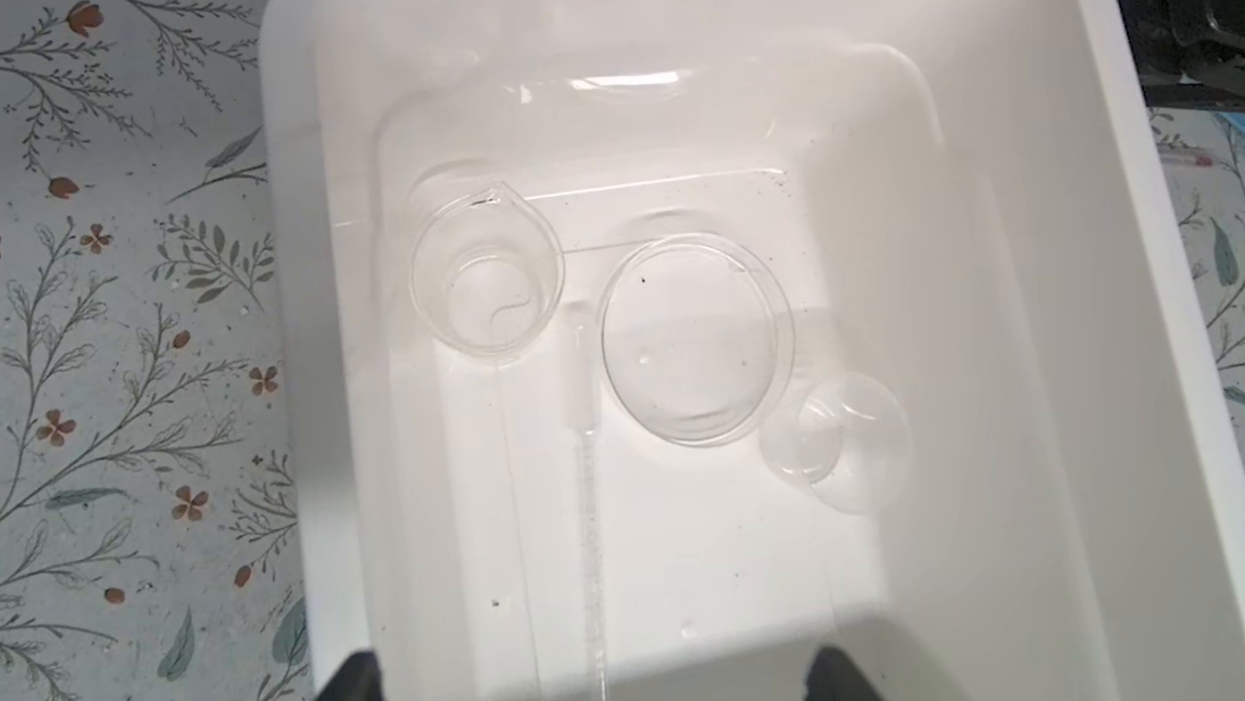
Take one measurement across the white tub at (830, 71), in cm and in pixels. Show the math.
Actual span ≈ 23.5 cm
Opposite edges: (298, 474), (1220, 398)
Apparent span = sqrt((1220 - 298)^2 + (474 - 398)^2) = 925 px
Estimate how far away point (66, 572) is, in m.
0.31
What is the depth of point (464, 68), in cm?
24.4
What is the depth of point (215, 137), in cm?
34.9
